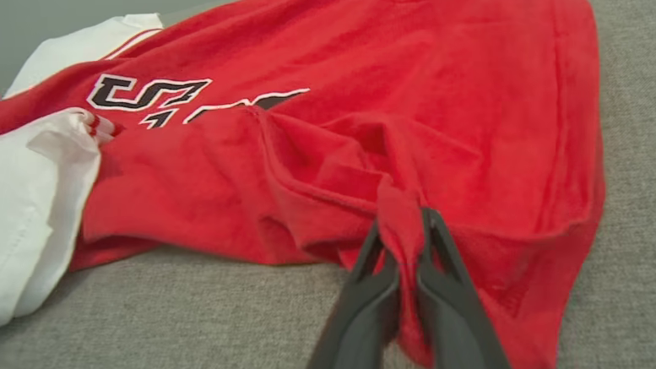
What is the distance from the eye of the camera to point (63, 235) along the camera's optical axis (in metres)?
0.176

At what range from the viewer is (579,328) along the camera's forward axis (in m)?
0.109

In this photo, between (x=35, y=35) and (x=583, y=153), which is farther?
(x=35, y=35)

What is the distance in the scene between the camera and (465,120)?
0.153 metres

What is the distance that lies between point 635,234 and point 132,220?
17.7 cm

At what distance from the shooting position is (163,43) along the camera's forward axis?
0.861 feet

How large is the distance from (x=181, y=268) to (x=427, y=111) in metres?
0.117

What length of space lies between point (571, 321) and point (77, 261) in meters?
0.195

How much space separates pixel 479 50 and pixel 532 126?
0.157ft

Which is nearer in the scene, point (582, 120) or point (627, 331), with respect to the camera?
point (627, 331)

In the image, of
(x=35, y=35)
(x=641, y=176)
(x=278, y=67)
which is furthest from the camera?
(x=35, y=35)

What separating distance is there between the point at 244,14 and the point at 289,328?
18.6 centimetres

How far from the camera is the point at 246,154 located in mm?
162

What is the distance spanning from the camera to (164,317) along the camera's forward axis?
0.541ft

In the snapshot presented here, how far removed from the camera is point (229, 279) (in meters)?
0.164

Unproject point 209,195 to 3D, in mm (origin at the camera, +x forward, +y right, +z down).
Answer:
(163, -43, 4)

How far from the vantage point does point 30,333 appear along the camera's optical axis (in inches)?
7.26

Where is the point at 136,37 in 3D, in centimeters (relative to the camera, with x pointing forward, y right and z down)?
(28.4, -12.0, -9.3)

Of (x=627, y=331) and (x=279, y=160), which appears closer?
(x=627, y=331)

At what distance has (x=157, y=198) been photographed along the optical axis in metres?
0.171

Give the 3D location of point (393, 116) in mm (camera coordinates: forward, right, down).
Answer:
(146, 23, -24)

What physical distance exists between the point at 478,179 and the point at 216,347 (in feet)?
0.349

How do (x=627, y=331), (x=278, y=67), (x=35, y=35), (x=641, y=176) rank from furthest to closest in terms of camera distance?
(x=35, y=35)
(x=278, y=67)
(x=641, y=176)
(x=627, y=331)
